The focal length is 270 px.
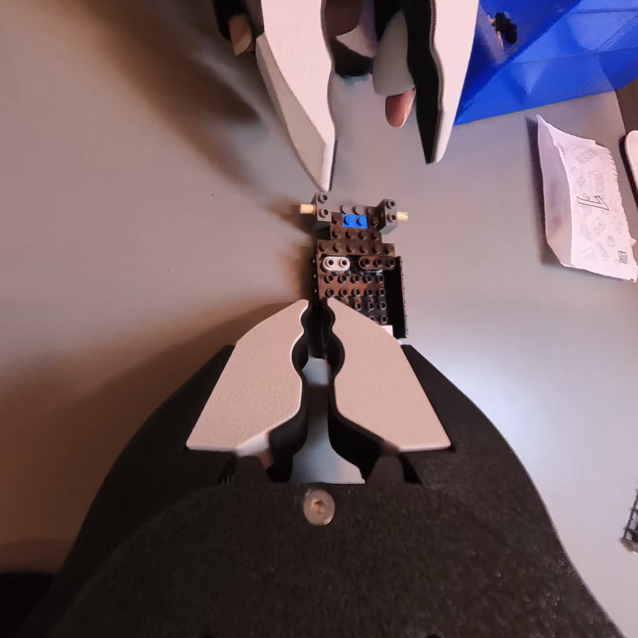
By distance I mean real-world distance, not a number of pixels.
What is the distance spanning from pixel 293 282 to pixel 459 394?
0.328ft

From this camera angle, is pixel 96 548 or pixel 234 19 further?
pixel 234 19

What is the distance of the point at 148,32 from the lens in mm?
149

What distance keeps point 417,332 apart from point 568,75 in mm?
232

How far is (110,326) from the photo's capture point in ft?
0.396

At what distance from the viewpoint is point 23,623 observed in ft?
0.290

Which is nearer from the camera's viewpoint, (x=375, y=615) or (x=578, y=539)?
(x=375, y=615)

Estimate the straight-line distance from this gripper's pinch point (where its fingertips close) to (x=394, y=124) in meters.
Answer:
0.115

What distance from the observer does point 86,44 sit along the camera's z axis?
139 millimetres

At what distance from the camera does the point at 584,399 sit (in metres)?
0.198

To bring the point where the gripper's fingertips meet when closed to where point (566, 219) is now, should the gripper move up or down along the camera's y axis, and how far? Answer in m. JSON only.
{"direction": "up", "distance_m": 0.068}

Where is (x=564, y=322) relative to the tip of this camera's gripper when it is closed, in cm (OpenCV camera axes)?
(18.9, 1.1, 6.2)

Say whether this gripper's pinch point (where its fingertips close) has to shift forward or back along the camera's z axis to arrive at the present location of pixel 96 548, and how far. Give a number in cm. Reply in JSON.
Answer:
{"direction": "back", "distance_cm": 9.7}

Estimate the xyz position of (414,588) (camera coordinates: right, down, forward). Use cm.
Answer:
(1.4, 4.1, 4.0)

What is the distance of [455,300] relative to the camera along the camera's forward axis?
0.590ft

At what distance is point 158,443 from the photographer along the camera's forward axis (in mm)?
64

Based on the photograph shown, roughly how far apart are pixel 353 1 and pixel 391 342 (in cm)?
17.3

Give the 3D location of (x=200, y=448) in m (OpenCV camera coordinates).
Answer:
(-0.028, 0.031, 0.063)

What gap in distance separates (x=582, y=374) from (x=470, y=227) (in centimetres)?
14.1

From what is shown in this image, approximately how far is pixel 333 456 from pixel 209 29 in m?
0.257

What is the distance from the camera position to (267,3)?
9.0cm

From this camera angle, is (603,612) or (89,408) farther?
(89,408)

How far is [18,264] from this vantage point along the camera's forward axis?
0.115 m

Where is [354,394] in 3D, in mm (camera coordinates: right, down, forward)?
(10, 22, 77)

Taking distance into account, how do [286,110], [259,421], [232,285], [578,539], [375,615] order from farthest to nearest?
[578,539] → [232,285] → [286,110] → [259,421] → [375,615]

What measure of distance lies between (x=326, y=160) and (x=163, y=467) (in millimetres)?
121

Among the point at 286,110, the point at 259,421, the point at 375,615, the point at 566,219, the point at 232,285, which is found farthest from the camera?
the point at 566,219
